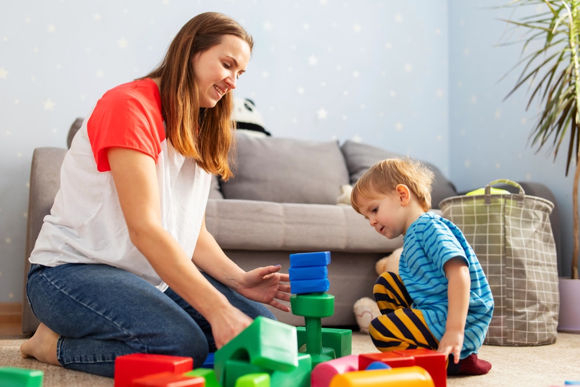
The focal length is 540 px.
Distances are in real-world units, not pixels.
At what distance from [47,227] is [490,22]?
8.44 ft

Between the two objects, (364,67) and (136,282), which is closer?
(136,282)

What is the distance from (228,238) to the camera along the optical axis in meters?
1.81

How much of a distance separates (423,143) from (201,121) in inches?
83.4

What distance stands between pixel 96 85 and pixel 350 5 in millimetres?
1483

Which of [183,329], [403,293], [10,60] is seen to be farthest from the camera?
[10,60]

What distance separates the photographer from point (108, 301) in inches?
42.4

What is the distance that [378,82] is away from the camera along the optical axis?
3.12 metres

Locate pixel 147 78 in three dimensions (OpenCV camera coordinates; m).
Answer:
(-0.34, -0.27, 1.27)

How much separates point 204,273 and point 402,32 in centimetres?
230

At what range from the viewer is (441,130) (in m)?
3.25

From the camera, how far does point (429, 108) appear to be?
3.22 meters

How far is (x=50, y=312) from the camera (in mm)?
1141

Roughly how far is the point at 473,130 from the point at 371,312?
1626mm

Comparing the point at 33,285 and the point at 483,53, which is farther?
the point at 483,53

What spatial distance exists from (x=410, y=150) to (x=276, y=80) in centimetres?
89

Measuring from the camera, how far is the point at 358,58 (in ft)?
10.1

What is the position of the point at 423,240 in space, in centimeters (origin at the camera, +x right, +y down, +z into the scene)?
(31, 11, 123)

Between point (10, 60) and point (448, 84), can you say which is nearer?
point (10, 60)

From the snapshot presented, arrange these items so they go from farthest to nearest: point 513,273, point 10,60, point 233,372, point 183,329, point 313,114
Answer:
point 313,114, point 10,60, point 513,273, point 183,329, point 233,372

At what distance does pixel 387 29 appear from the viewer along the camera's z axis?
10.3 ft

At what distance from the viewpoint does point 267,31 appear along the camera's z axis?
114 inches

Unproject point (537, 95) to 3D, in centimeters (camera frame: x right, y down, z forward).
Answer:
(118, -47, 255)
